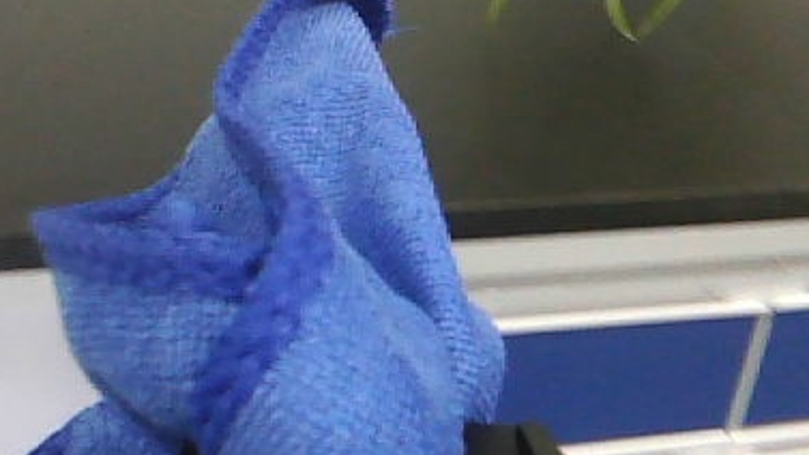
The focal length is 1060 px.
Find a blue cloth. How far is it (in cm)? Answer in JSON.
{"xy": [267, 307], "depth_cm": 9.9}
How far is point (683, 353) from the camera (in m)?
0.731
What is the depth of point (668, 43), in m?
0.818
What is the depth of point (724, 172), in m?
0.656
